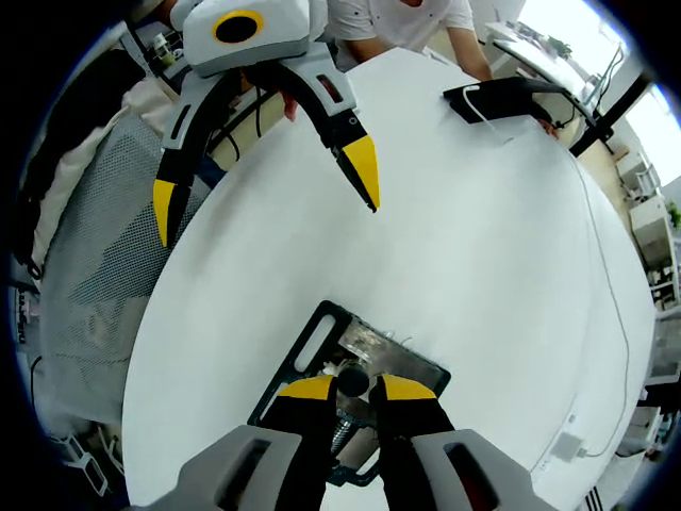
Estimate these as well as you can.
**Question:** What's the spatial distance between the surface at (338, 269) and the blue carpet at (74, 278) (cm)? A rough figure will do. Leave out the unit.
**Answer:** Not in view

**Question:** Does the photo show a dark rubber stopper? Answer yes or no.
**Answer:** Yes

